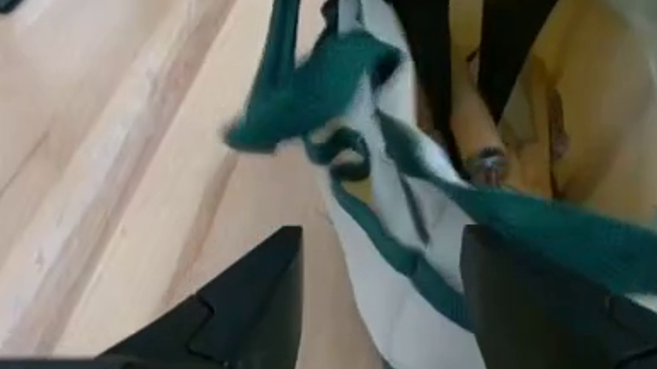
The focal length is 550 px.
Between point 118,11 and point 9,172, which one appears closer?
point 9,172

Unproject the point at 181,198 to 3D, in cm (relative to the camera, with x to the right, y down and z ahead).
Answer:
(-7.7, 0.7, 29.2)

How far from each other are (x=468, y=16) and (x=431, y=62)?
36 millimetres

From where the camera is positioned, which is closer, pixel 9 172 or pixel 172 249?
pixel 172 249

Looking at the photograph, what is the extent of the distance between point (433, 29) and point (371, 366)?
0.139 m

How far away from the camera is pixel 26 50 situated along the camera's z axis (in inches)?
14.74

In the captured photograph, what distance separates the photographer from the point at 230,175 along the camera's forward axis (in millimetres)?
301

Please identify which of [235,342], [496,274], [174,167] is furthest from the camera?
[174,167]

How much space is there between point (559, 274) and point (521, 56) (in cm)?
16.1

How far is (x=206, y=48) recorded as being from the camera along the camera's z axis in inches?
14.56

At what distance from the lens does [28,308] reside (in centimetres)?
25.5

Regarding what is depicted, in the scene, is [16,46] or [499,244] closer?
[499,244]

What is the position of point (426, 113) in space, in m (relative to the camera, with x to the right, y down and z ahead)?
(0.041, -0.030, 0.232)

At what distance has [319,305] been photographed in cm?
25.2

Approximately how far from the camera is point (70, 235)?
0.279 meters

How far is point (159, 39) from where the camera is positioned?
1.240 feet

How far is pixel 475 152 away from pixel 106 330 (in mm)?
177

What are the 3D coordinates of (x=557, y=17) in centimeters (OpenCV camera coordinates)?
(9.0, -6.6, 21.4)

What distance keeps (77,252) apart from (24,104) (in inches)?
4.93

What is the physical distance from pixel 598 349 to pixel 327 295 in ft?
0.648

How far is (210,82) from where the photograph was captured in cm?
34.9

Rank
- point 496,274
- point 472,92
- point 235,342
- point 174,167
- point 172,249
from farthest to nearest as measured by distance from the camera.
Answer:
1. point 174,167
2. point 172,249
3. point 472,92
4. point 496,274
5. point 235,342

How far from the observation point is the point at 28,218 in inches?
11.28
